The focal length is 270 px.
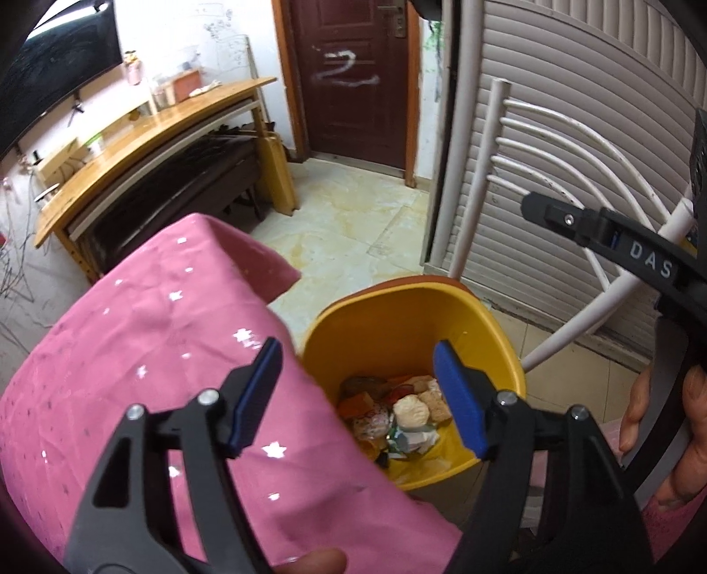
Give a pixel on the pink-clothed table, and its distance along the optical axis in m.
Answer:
[146, 353], 0.153 m

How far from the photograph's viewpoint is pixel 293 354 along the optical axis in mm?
168

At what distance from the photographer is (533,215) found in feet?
0.457

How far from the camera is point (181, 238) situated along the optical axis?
8.89 inches

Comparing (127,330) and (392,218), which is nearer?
(127,330)

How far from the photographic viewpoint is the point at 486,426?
6.2 centimetres

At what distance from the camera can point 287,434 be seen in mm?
124

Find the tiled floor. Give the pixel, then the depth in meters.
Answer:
(354, 221), 1.372 meters

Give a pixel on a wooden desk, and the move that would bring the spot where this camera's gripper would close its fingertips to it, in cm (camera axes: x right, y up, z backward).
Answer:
(146, 133), offset (-79.6, 58.3, -55.0)

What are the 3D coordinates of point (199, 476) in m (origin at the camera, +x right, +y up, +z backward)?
(-0.036, -0.045, -0.041)

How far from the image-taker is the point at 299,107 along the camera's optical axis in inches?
60.40

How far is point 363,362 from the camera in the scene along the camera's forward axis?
401 millimetres

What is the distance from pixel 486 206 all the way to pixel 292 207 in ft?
3.353

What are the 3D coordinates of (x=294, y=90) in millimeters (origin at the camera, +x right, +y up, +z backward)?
(-405, 1208, -1418)

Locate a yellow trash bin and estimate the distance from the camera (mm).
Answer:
[499,349], 263 mm

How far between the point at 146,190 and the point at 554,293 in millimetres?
1666

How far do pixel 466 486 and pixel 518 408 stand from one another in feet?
2.598

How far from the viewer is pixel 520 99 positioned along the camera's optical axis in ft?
1.499

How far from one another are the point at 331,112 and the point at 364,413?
168.0 centimetres

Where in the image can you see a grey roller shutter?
(575, 111)

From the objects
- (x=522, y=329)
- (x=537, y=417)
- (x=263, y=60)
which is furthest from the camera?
(x=263, y=60)

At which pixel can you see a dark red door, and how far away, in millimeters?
[354,75], 1225 millimeters

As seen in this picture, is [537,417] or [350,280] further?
[350,280]
